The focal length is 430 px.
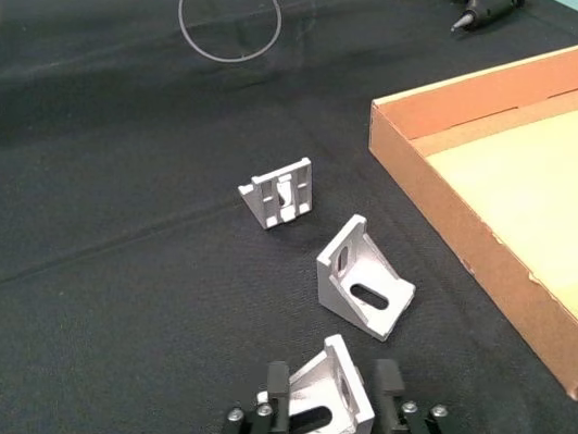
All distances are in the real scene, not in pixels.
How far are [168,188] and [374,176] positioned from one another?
0.460 feet

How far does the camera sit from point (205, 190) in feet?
0.955

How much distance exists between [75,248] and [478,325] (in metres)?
0.234

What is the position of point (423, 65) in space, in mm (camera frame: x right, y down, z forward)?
(123, -138, 391)

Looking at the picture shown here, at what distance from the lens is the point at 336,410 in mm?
182

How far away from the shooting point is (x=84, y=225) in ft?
0.904

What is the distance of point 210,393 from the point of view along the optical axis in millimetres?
197

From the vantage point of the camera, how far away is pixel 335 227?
10.32 inches

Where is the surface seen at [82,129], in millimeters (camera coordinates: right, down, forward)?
(-166, -70, 348)

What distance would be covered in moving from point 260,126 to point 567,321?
0.799ft

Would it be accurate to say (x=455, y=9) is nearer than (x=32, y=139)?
No

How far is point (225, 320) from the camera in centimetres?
22.3

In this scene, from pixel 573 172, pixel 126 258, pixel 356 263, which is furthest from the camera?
pixel 573 172

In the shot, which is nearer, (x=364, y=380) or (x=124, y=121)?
(x=364, y=380)

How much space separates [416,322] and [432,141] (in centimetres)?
15.1

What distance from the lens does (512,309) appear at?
206mm

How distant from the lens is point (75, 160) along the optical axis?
322 mm

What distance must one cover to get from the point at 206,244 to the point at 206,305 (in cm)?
4.3

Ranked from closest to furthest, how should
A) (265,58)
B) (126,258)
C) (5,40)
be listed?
(126,258)
(265,58)
(5,40)

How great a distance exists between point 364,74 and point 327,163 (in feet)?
0.418

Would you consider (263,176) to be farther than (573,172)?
No

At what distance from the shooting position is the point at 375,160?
0.303 metres

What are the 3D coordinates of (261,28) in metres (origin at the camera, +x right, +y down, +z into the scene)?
(-0.029, -0.197, 0.453)
